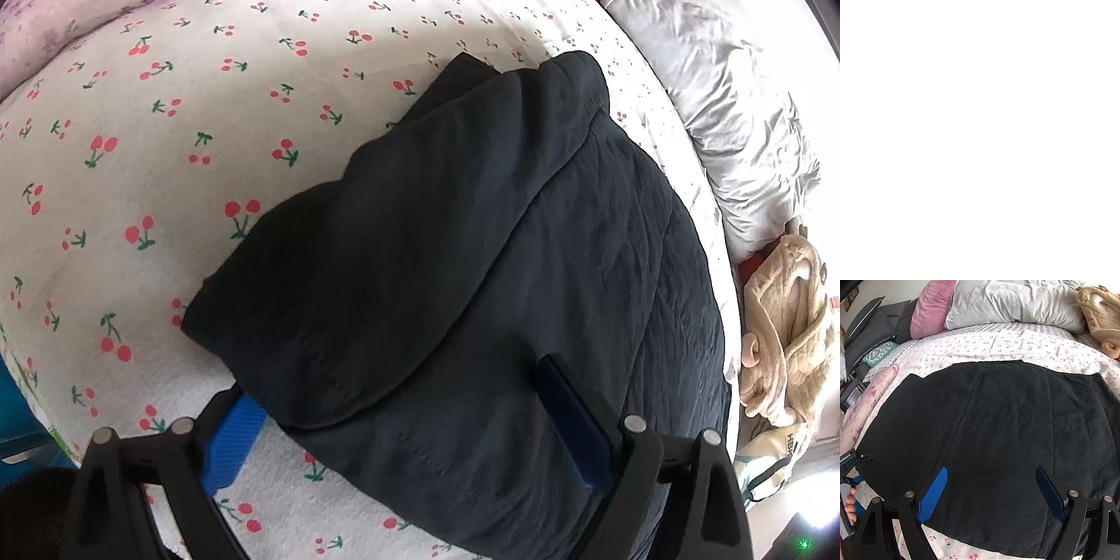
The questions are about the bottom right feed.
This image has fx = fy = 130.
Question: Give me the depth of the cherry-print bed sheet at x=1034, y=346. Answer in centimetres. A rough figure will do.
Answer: Maybe 36 centimetres.

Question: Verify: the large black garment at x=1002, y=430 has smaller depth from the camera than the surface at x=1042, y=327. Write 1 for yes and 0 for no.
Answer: 1

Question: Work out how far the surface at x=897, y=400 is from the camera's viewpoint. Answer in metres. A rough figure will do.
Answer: About 0.33 metres.

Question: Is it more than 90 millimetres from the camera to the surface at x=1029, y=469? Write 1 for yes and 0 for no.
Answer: 1

